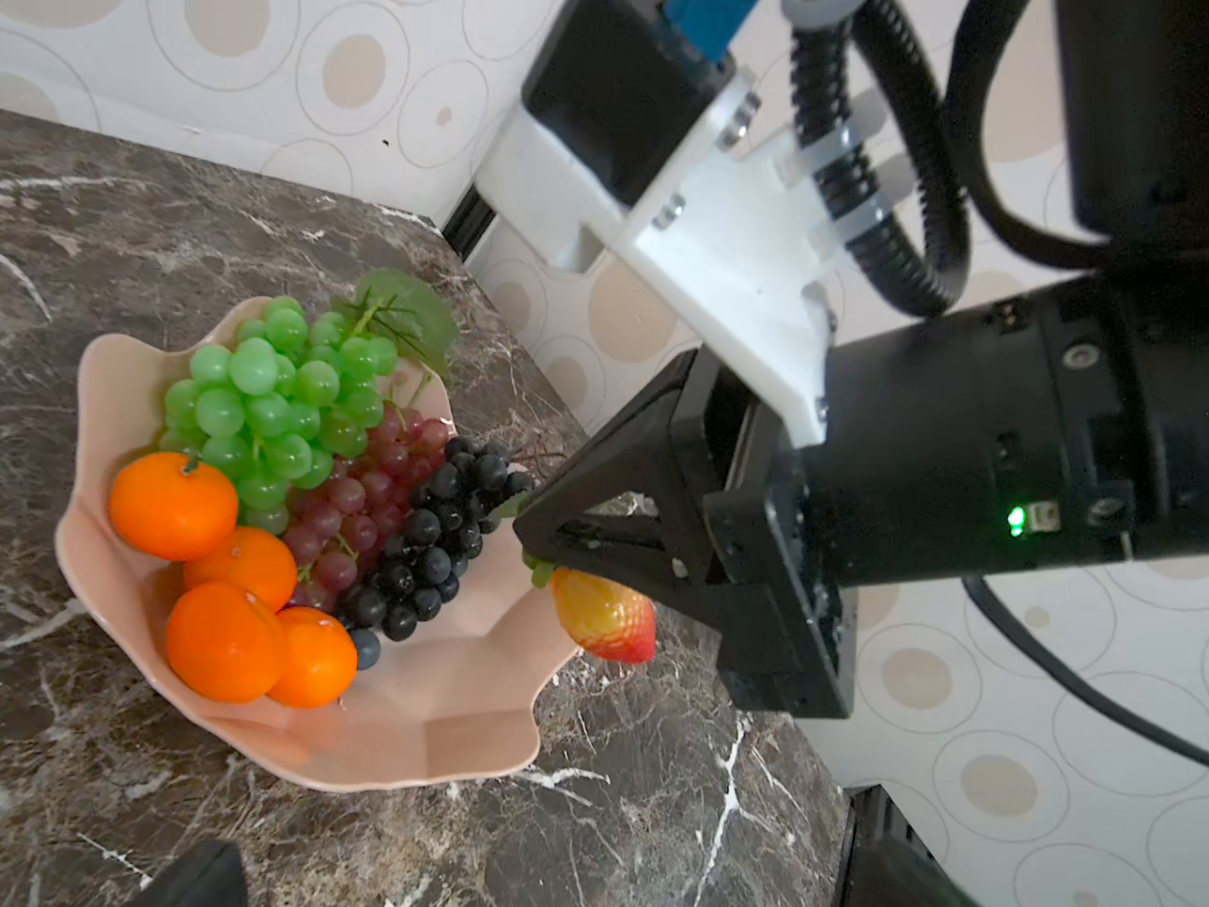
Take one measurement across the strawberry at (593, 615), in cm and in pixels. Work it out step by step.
Physical span ≈ 4.0 cm
Edge pixels: (555, 602), (655, 636)
Apparent span = √((655 - 555)² + (636 - 602)²) = 106 px
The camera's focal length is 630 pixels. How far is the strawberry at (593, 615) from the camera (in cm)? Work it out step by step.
Distance from the camera = focal length × physical span / apparent span = 630 × 4.0 / 106 = 23.8 cm
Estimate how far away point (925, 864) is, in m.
0.09
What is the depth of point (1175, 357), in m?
0.11
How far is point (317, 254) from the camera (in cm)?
51.0
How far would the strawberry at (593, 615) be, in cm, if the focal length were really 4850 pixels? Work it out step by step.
Distance from the camera = focal length × physical span / apparent span = 4850 × 4.0 / 106 = 183.0 cm
